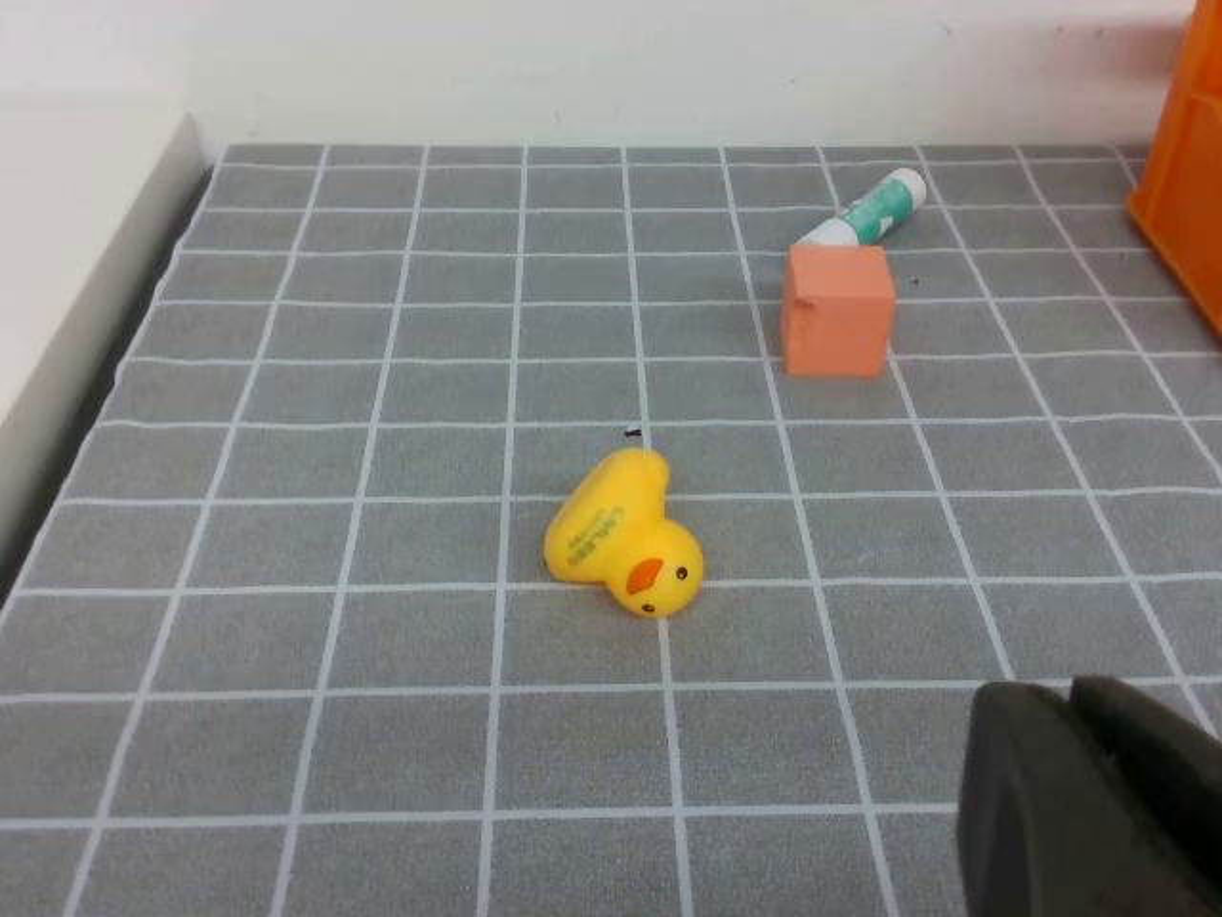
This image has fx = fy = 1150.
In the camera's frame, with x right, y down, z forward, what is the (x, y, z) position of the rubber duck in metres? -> [0.003, 0.017, 0.310]
